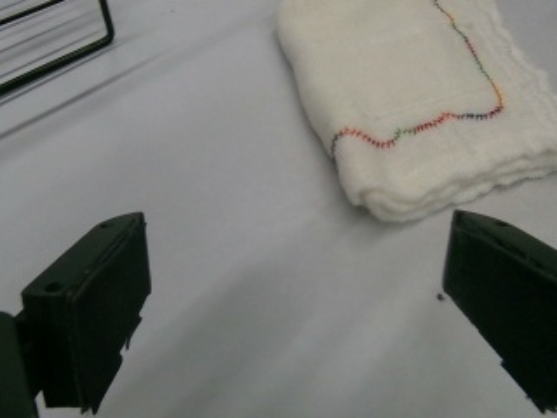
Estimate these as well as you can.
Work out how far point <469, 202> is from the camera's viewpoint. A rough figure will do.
It's about 174mm away.
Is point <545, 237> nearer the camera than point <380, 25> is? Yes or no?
Yes
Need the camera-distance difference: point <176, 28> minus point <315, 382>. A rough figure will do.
It's 90mm deeper.
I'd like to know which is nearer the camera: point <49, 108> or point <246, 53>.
Point <49, 108>, by the look of it.
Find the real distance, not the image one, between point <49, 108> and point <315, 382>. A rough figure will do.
It's about 173mm.
